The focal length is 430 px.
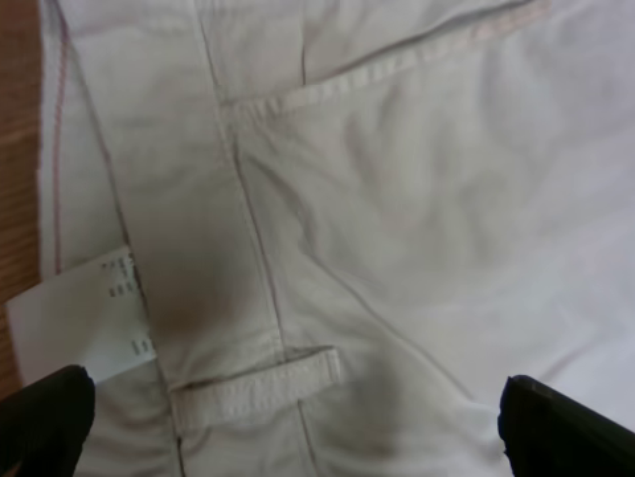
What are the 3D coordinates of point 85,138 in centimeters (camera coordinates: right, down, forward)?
(-7.7, -3.3, 13.8)

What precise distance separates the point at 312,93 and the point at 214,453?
0.121m

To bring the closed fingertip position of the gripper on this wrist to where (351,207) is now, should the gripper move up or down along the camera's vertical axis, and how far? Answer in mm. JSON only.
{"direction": "up", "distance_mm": 45}

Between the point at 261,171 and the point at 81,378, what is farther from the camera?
the point at 261,171

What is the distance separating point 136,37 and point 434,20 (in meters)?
0.101

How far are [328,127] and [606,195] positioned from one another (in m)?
0.097

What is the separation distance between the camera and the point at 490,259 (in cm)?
14.7

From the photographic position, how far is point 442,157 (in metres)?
0.148

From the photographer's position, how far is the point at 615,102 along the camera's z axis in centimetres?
15.0

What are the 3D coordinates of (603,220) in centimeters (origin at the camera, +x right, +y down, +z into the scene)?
(9.7, -0.6, 14.9)

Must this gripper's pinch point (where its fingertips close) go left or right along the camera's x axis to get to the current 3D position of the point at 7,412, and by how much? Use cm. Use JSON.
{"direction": "left", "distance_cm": 4.6}

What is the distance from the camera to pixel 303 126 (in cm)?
14.7

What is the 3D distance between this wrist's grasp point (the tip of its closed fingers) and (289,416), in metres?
0.051

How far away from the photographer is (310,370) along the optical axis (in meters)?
0.143

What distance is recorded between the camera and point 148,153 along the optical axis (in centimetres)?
13.6

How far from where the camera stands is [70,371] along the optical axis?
0.086 metres

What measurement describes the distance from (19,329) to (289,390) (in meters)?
0.087

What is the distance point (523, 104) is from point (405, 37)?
0.046m

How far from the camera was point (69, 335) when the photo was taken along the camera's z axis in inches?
5.11

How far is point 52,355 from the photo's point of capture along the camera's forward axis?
129mm

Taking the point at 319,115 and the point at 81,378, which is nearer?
the point at 81,378

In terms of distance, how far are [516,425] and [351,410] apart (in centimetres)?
6.5

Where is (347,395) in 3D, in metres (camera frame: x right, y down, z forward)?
(0.010, 0.053, 0.145)

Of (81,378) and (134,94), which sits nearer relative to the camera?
(81,378)

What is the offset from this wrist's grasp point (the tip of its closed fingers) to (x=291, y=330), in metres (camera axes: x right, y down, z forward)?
(-0.004, -0.003, 0.048)
